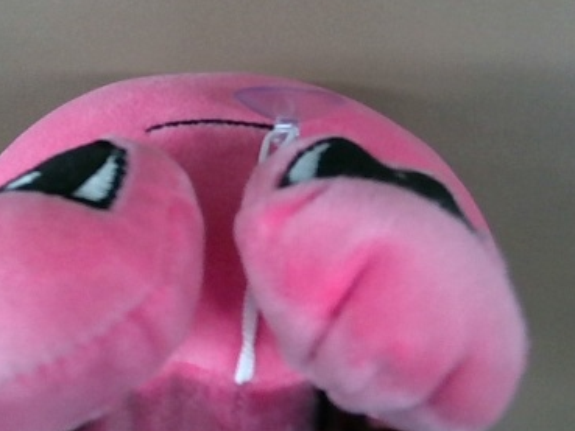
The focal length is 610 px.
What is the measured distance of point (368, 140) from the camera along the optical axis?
5.85 inches

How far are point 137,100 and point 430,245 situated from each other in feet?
0.302

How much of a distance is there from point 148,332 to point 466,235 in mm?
53

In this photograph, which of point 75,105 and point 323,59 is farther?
point 323,59

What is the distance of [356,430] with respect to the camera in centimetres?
12.3

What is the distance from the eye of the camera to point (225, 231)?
13.5 centimetres

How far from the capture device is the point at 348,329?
96 mm

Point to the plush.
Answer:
(211, 288)

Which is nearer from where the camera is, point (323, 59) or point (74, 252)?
point (74, 252)

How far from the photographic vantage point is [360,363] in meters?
0.097

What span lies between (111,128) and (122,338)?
0.074m

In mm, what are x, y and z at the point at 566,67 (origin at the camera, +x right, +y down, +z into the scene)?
(115, -61, 252)

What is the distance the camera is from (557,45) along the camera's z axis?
24.9cm

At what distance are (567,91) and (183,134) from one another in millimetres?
185

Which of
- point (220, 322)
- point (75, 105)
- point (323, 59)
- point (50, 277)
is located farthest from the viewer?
point (323, 59)

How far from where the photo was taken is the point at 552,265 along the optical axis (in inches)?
11.24

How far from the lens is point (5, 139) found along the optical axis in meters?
0.250

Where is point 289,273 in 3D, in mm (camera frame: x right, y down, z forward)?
(0, 9, 96)
